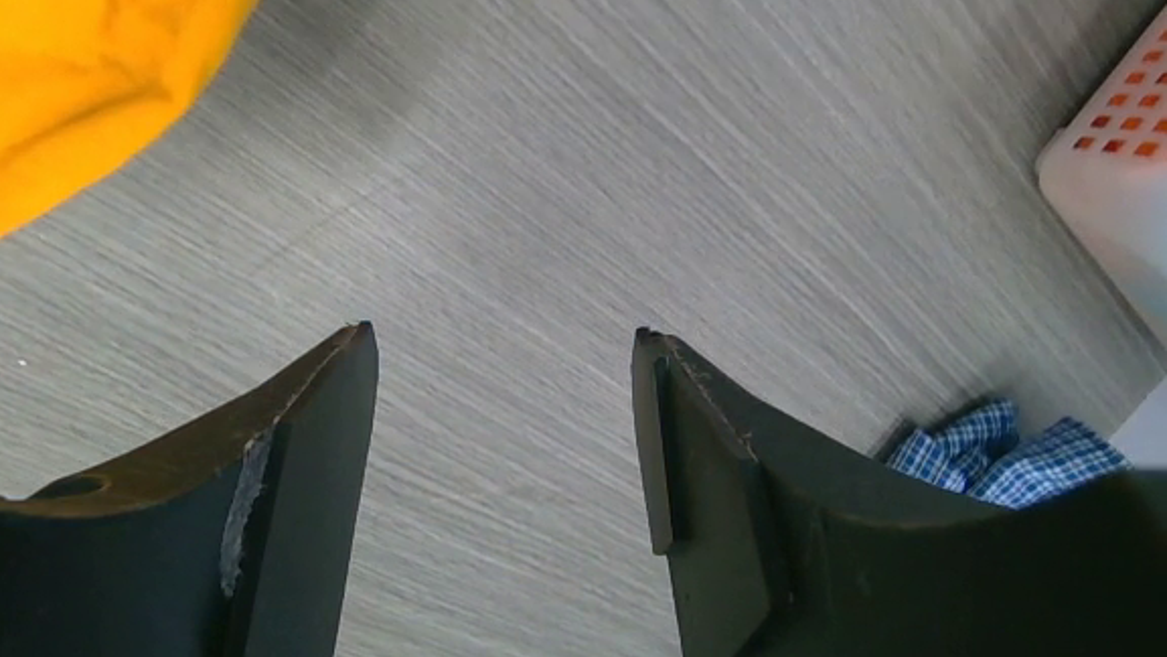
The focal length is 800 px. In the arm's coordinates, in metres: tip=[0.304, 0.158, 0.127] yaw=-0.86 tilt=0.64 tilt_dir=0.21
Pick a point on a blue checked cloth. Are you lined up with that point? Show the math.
Blue checked cloth: pixel (975, 459)
Going straight down, the gripper lands at: (394, 201)
Offset right in the picture ≈ 0.257 m
Offset up in the picture ≈ -0.138 m
Picture right, in the arm's axes = (cos(yaw), sin(yaw)) = (cos(-0.86), sin(-0.86)) = (0.652, -0.758)
Picture up, in the arm's axes = (-sin(yaw), cos(yaw)) = (0.758, 0.652)
Move = offset right * picture right + offset up * picture up = 0.257 * (0.652, -0.758) + (-0.138) * (0.758, 0.652) = (0.063, -0.285) m
Target = tip + move = (0.304, 0.158) + (0.063, -0.285) = (0.367, -0.127) m
Length of the move = sqrt(0.063^2 + (-0.285)^2) = 0.292 m
Lined up (within 0.02 m)? 0.292 >= 0.02, so no
